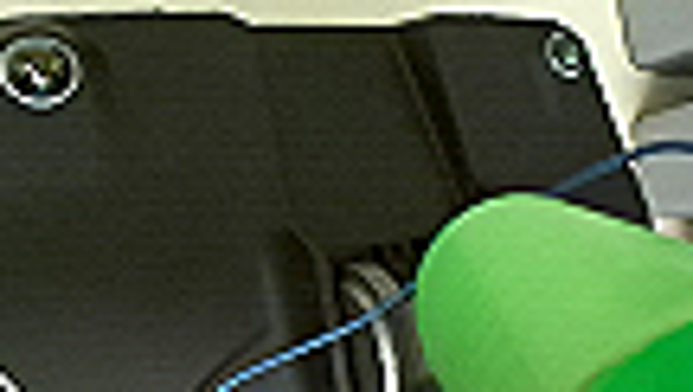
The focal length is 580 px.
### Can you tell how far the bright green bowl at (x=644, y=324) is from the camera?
Approx. 14 cm

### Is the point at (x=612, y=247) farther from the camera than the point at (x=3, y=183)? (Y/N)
N

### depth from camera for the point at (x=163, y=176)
Approx. 43 cm

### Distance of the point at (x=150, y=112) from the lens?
Approx. 44 cm

